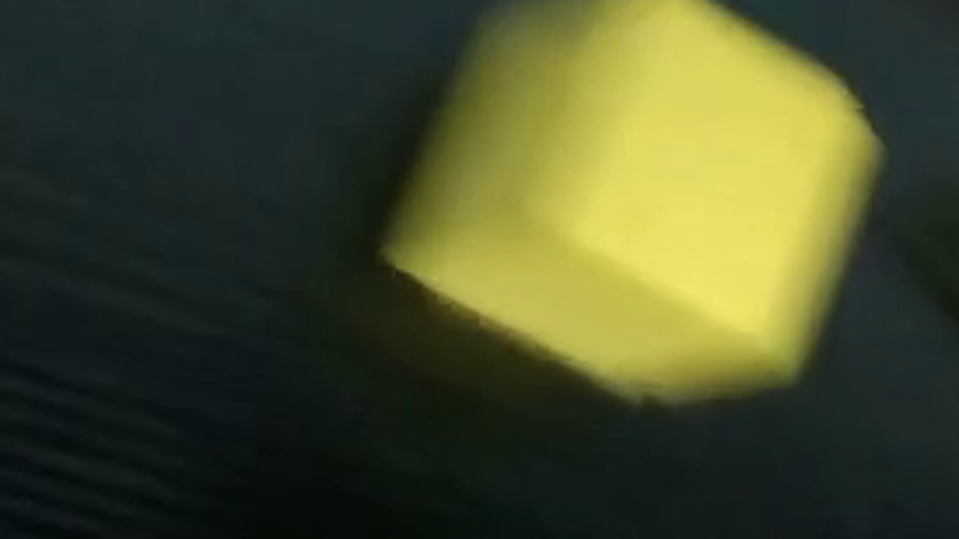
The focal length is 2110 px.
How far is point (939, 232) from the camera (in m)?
0.308
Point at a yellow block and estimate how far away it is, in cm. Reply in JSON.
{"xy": [635, 194], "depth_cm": 23.5}
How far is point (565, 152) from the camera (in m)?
0.231
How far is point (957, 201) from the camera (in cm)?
31.0
